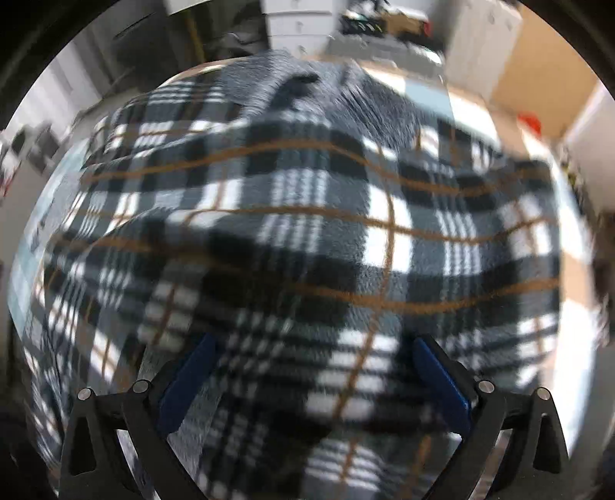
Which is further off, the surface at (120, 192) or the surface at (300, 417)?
the surface at (120, 192)
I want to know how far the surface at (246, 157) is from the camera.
133 millimeters
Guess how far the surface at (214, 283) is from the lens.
115 millimeters
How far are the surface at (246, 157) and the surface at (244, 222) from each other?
50 millimeters
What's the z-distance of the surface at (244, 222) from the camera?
114 millimeters
